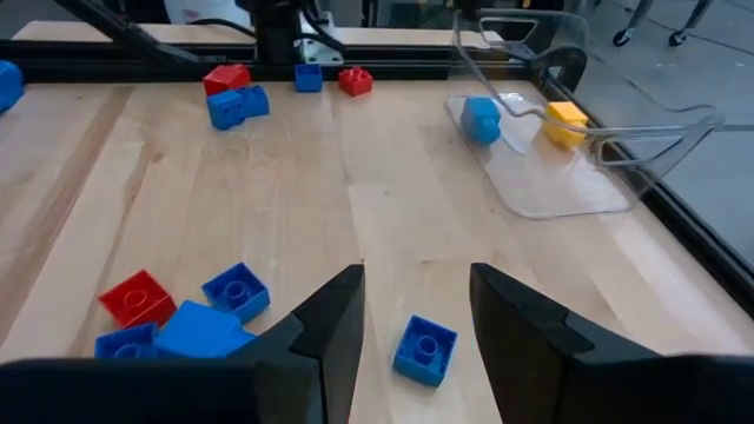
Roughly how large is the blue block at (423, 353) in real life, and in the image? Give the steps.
True size ≈ 3.8 cm
Opposite edges: (413, 379), (436, 323)
Size in the image = √((436 − 413)² + (379 − 323)²) = 61 px
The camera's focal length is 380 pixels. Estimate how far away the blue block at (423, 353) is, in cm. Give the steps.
Distance from the camera = focal length × true size / size in the image = 380 × 3.8 / 61 = 23.7 cm
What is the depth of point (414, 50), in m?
0.57
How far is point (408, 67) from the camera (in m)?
0.53
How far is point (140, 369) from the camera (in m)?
0.04
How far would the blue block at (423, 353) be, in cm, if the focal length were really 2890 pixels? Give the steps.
Distance from the camera = focal length × true size / size in the image = 2890 × 3.8 / 61 = 180.0 cm
